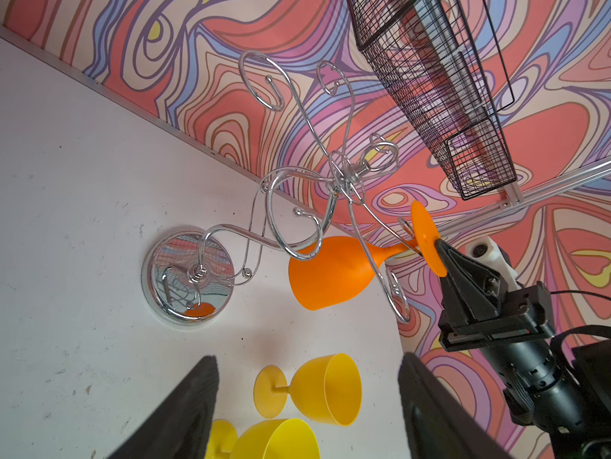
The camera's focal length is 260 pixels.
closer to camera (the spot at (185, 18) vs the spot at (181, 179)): The spot at (185, 18)
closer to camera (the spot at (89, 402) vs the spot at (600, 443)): The spot at (600, 443)
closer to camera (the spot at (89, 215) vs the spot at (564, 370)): The spot at (564, 370)
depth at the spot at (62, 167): 0.36 m
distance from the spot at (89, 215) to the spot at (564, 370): 0.59 m
